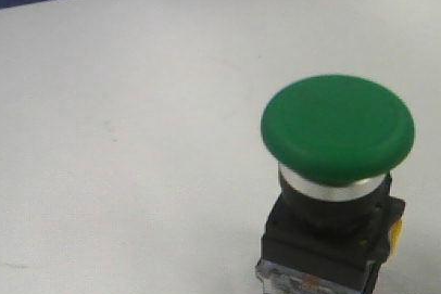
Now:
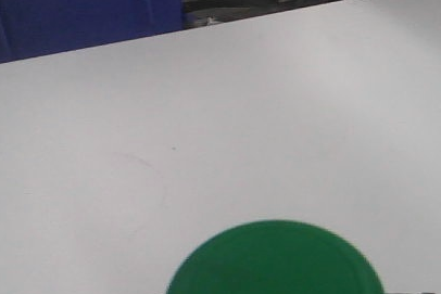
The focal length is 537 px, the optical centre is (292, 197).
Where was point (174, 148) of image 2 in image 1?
[257, 57]
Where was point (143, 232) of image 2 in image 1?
[231, 118]
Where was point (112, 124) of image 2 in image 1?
[208, 37]
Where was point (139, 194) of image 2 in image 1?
[228, 91]
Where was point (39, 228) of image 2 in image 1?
[153, 110]
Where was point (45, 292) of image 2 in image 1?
[158, 153]
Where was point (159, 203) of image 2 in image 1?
[243, 98]
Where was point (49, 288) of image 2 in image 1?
[161, 150]
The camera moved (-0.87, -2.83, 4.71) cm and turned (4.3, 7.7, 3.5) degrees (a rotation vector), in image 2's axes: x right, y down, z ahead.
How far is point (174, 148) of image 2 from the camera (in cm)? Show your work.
Match in image 1: (257, 57)
Lens distortion: small
Without the rotation = (257, 57) rotated by (-4.3, -7.7, -3.5) degrees = (177, 102)
Parallax in y = 102 - 148 = -46 px
Pixels from centre = 102 - 197 = -95 px
Depth = (focal length * move down - pixels from centre * move ahead) / parallax = (537 * (-2.83) - (-95) * 4.71) / (-46) = (-1519.71 - (-447.45)) / (-46) = -1072.26 / (-46) = 23.3 cm
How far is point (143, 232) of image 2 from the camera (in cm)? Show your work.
Match in image 1: (231, 118)
Lens distortion: small
Without the rotation = (231, 118) rotated by (-4.3, -7.7, -3.5) degrees = (154, 164)
Parallax in y = 164 - 232 = -68 px
Pixels from centre = 164 - 197 = -33 px
Depth = (focal length * move down - pixels from centre * move ahead) / parallax = (537 * (-2.83) - (-33) * 4.71) / (-68) = (-1519.71 - (-155.43)) / (-68) = -1364.28 / (-68) = 20.1 cm
